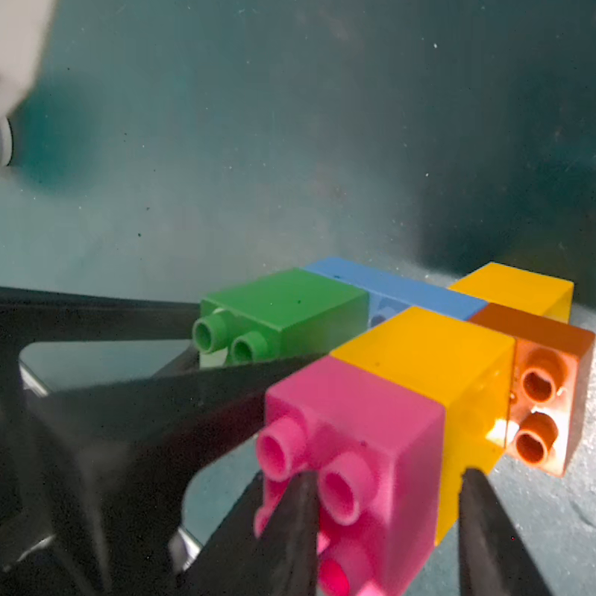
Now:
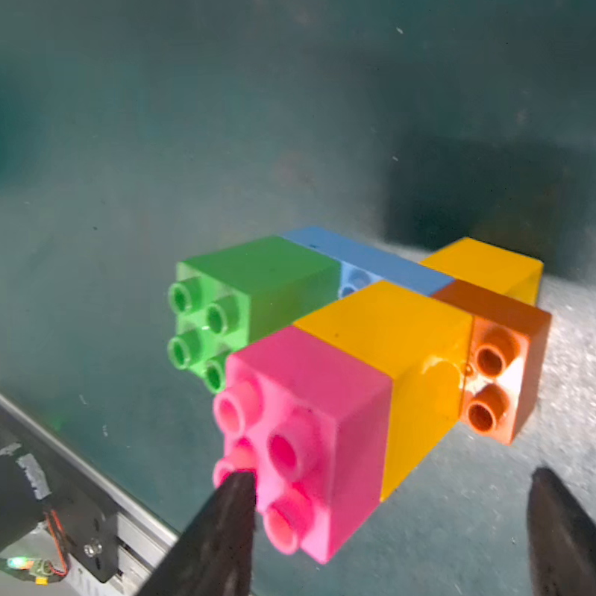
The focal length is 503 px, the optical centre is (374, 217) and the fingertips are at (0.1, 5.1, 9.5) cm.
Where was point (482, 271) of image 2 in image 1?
[515, 293]
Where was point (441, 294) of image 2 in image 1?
[477, 317]
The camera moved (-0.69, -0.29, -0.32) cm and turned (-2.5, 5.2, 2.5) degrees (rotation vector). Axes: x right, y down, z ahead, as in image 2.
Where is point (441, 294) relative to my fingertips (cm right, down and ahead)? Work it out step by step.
In image 1: (477, 317)
Lens distortion: small
With the camera's turn undone = (477, 317) rotated by (2.5, -5.2, -2.5) degrees = (433, 290)
Disparity in x = 433 - 441 = -8 px, too small to triangulate
Depth ≈ 14.9 cm
Right of the camera ≈ 2.0 cm
Down from the camera ≈ 2.1 cm
From the fingertips = (right, down, depth) - fingertips = (2.0, 2.1, 14.9) - (0.1, 5.1, 9.5) = (1.9, -3.0, 5.4) cm
Would closing now pinch that exact spot? no
